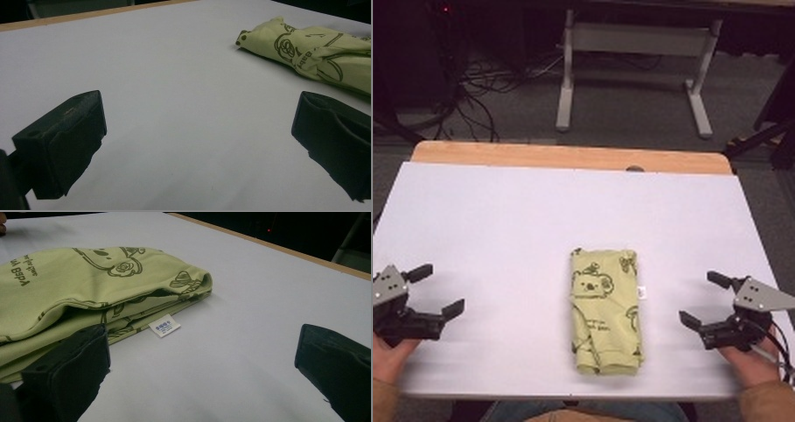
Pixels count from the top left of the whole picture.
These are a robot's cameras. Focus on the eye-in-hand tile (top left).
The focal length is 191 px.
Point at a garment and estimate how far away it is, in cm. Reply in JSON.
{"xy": [319, 52], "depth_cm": 21.6}
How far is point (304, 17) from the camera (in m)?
0.476
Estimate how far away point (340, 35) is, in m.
0.221
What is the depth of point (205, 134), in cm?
16.4
